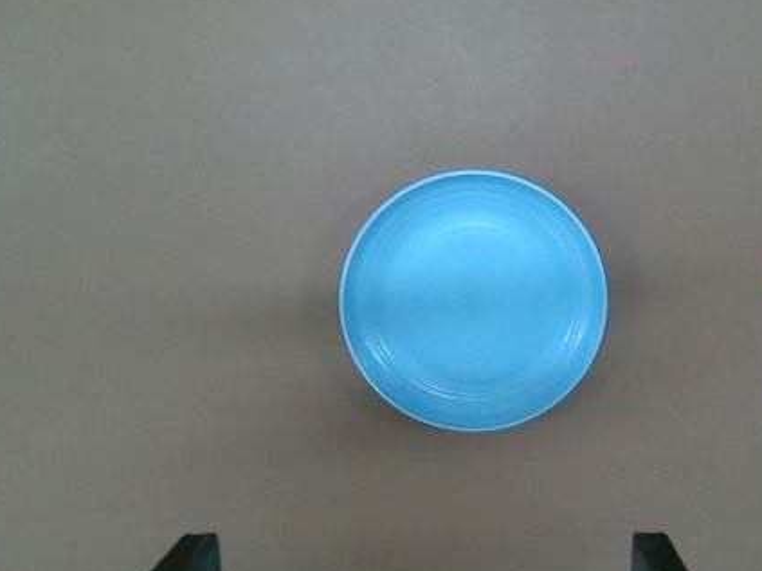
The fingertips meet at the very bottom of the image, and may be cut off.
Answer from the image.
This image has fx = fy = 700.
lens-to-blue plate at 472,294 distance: 535 mm
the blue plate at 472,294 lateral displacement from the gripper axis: 10 mm to the right
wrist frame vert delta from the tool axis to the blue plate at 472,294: 23 mm up
